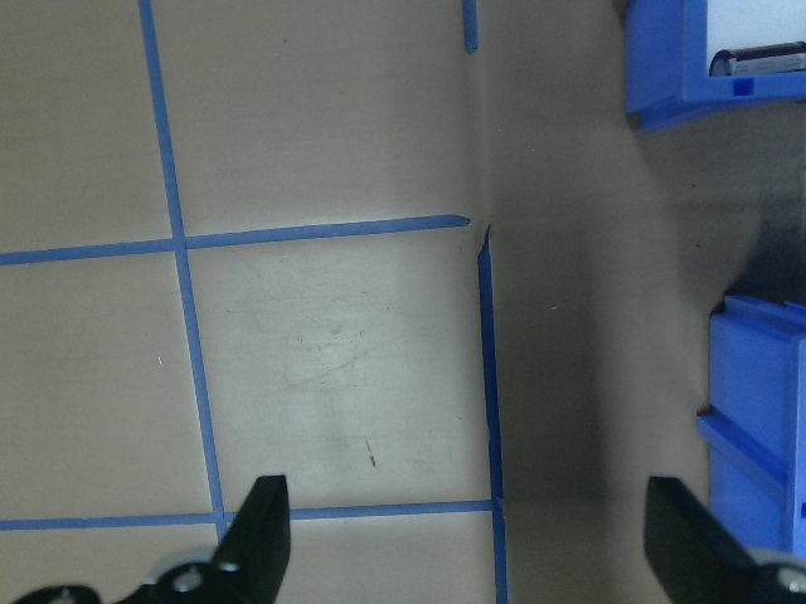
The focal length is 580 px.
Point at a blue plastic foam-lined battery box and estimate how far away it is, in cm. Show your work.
Position in the image: (751, 428)
Opposite edges: (752, 298), (752, 546)
Size in pixels = 546 - 298 = 248 px
Real size ≈ 18.1 cm
Distance from the camera = focal length · real size / size in pixels = 580 · 18.1 / 248 = 42.3 cm
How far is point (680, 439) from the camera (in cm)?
46.8
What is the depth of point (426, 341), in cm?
46.8
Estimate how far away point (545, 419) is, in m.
0.47
